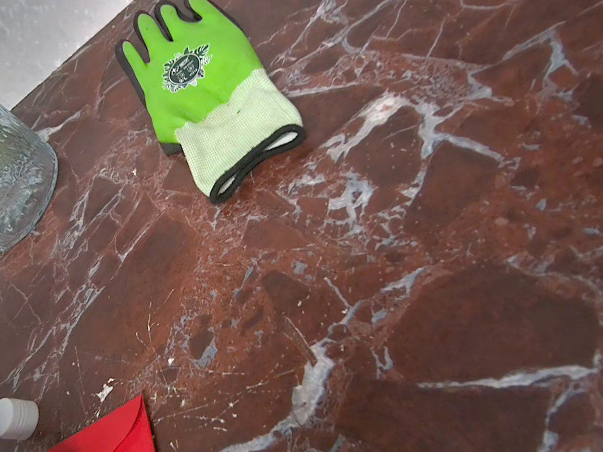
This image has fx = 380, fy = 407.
**Question:** Can you see whether pixel (304, 195) or pixel (54, 211) is farther from the camera?
**Answer:** pixel (54, 211)

**Question:** does pixel (542, 338) exceed 380 millimeters in distance from the camera
(yes/no)
**Answer:** no

**Question:** Estimate how far from the lens pixel (213, 338) is. Measure in millimetres. Leave out the unit.
**Answer:** 217

**Question:** how far away is pixel (363, 53) from the camera in this shot
Measure in millimetres. Leave out the unit.
**Answer:** 283

